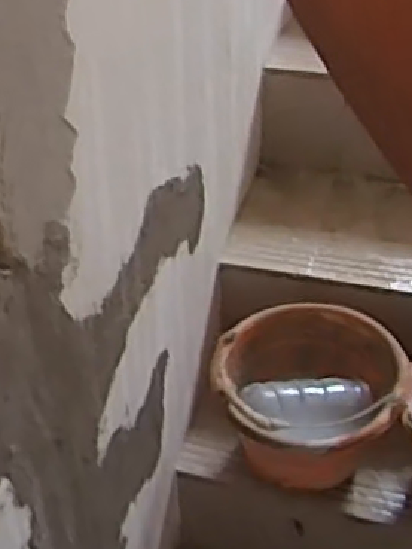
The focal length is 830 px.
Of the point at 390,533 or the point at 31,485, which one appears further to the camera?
the point at 390,533

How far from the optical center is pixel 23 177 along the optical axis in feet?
1.89

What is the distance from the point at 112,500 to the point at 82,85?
0.47 meters

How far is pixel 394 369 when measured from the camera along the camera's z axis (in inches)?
42.53

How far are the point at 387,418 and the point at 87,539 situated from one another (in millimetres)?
394

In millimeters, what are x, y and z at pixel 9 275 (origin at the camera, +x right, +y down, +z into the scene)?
(-138, 1, 575)

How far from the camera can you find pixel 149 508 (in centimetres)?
104.8

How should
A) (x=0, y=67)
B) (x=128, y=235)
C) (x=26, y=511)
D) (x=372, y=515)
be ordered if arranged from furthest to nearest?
(x=372, y=515)
(x=128, y=235)
(x=26, y=511)
(x=0, y=67)

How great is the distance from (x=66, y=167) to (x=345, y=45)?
1.099 feet

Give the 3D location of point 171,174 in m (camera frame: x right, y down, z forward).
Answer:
(-0.038, -0.109, 0.916)

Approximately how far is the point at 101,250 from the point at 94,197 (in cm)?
6.0

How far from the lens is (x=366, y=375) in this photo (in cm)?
109.8

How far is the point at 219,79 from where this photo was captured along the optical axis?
3.514 ft

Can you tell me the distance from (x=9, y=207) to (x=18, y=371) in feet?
0.41

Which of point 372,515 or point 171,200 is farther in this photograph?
point 372,515

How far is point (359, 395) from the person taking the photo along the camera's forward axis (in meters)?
1.08

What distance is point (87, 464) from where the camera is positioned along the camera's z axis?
0.80 metres

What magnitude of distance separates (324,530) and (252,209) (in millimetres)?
487

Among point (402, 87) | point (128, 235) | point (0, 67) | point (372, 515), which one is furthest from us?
point (372, 515)

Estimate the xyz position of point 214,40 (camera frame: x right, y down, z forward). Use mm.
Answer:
(9, -280, 1020)

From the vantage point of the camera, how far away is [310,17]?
36.0 cm

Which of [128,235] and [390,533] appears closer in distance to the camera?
[128,235]

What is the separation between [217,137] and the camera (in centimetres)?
109.6
